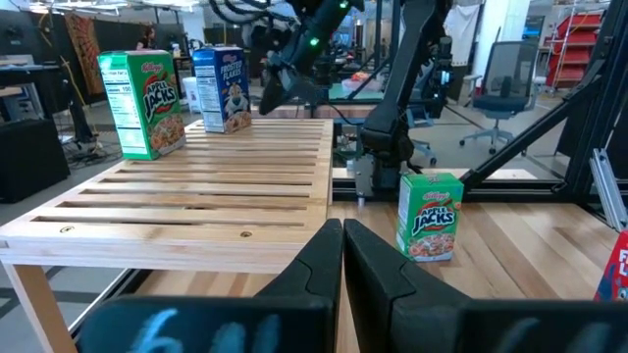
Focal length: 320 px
Q1. Test: the green cereal box at (430, 192) width greater than 0.16m? True or false?
A1. false

Q2. From end to end, how long is the green cereal box at (430, 192), in m? Answer in a sentence.
A2. That's around 0.127m.

Q3. How far away does the green cereal box at (430, 192) sit from the point where this was shot, in m? Tell me briefly.
A3. 0.421m or so.

